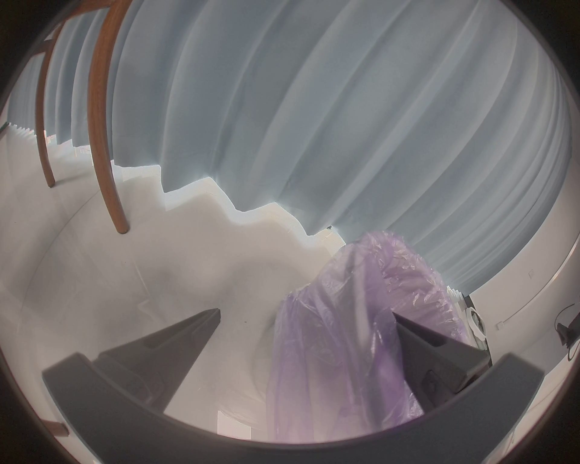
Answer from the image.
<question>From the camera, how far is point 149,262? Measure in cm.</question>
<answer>21.9 cm.</answer>
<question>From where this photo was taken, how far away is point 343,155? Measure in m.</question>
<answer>0.315 m.</answer>
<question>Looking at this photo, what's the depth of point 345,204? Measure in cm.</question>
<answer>41.2 cm.</answer>
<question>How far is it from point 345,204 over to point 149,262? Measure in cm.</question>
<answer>46.4 cm.</answer>
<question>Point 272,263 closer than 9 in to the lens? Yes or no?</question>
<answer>No.</answer>
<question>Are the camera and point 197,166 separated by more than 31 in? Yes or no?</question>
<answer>No.</answer>
